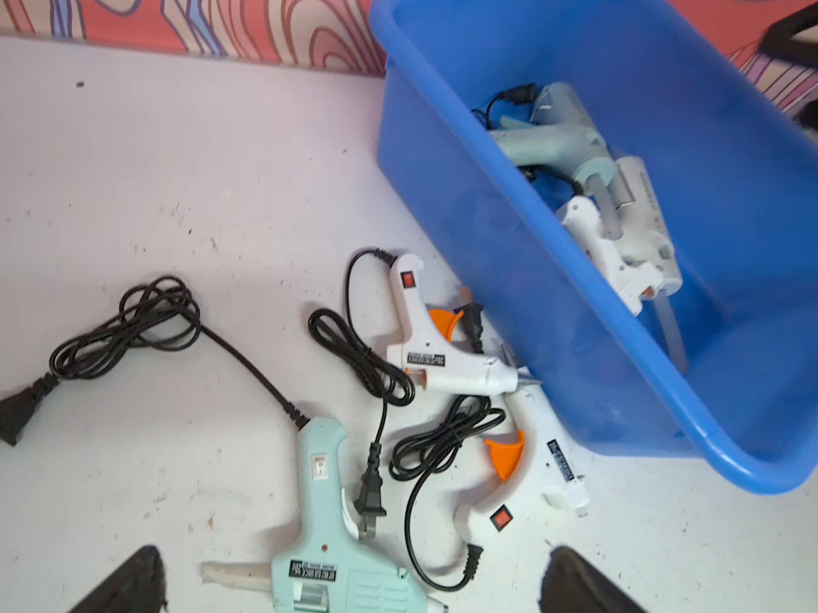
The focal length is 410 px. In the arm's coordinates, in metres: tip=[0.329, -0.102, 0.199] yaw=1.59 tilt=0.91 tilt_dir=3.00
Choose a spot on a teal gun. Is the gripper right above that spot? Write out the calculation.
Teal gun: pixel (327, 577)
Spot straight below the gripper: (295, 550)
Gap right in the picture ≈ 0.020 m
Gap up in the picture ≈ -0.013 m
Picture right, in the arm's axes = (cos(yaw), sin(yaw)) = (cos(1.59), sin(1.59)) = (-0.019, 1.000)
Picture up, in the arm's axes = (-sin(yaw), cos(yaw)) = (-1.000, -0.019)
Move = gap right * picture right + gap up * picture up = 0.020 * (-0.019, 1.000) + (-0.013) * (-1.000, -0.019) = (0.013, 0.020) m
Target = tip + move = (0.329, -0.102) + (0.013, 0.020) = (0.342, -0.082) m
Length of the move = sqrt(0.013^2 + 0.020^2) = 0.024 m
Lined up (within 0.02 m)? 0.024 >= 0.02, so no
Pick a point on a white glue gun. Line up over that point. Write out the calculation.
White glue gun: pixel (456, 370)
Spot straight below the gripper: (295, 550)
Gap right in the picture ≈ 0.113 m
Gap up in the picture ≈ 0.115 m
Picture right, in the arm's axes = (cos(yaw), sin(yaw)) = (cos(1.59), sin(1.59)) = (-0.019, 1.000)
Picture up, in the arm's axes = (-sin(yaw), cos(yaw)) = (-1.000, -0.019)
Move = gap right * picture right + gap up * picture up = 0.113 * (-0.019, 1.000) + 0.115 * (-1.000, -0.019) = (-0.117, 0.111) m
Target = tip + move = (0.329, -0.102) + (-0.117, 0.111) = (0.212, 0.009) m
Length of the move = sqrt((-0.117)^2 + 0.111^2) = 0.161 m
Already lined up (within 0.02 m)? 0.161 >= 0.02, so no
